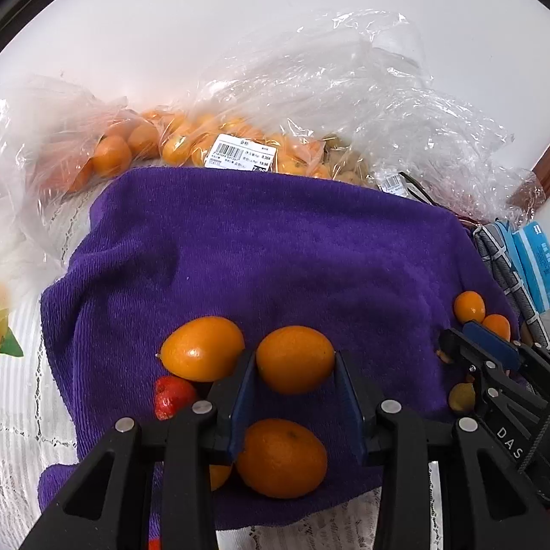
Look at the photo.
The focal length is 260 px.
Keeping the purple towel at (283,250) where it is, which way must the small red fruit at (174,396) be moved to reach it, right or left?
Answer: right
Down or up in the picture: which way must the small red fruit at (174,396) go to end up at the purple towel at (283,250)?
Answer: up
Horizontal direction for moving the orange kumquat to the small red fruit at (174,396)? (left/right)
Answer: left
Is the orange kumquat less than 0.07 meters wide? Return a boolean.
Answer: True
Vertical direction only, in the image: which way is the purple towel at (283,250) from the orange kumquat, up or down?
Answer: up
